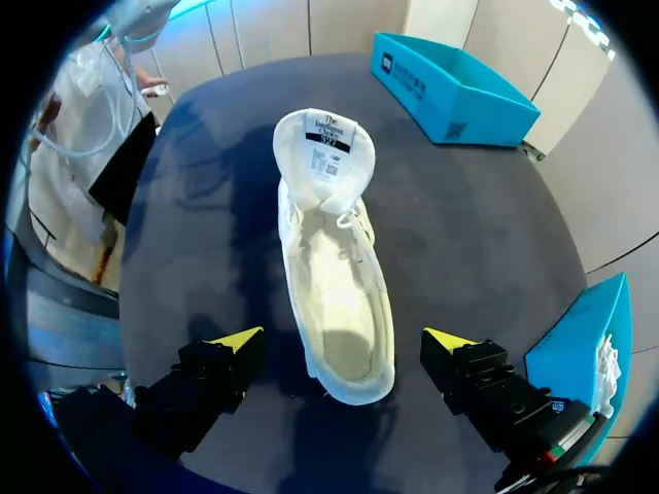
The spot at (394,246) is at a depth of 0.28 m.
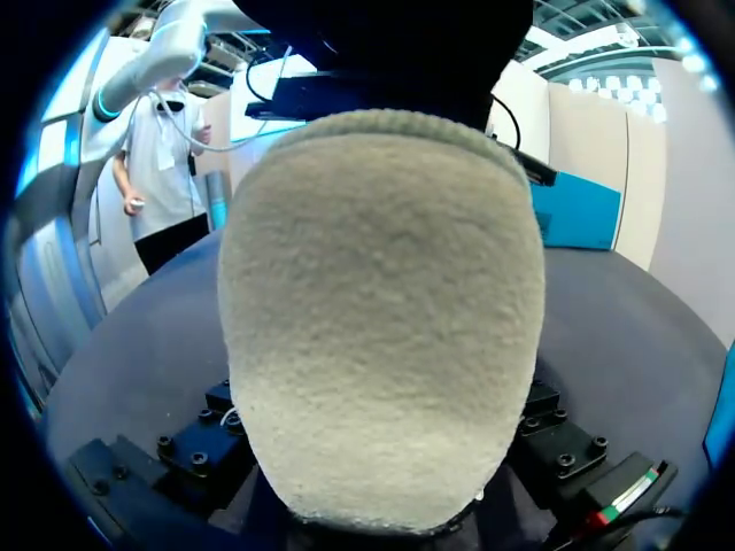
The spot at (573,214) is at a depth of 0.33 m.
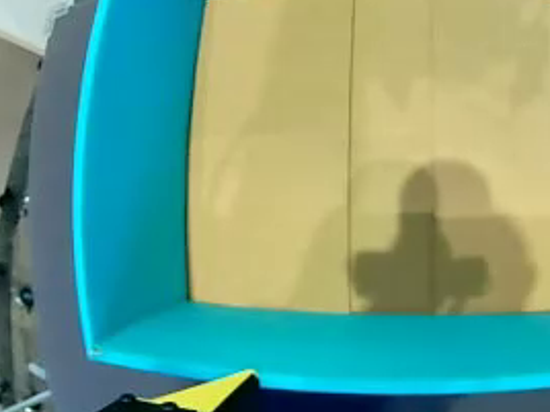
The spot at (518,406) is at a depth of 0.29 m.
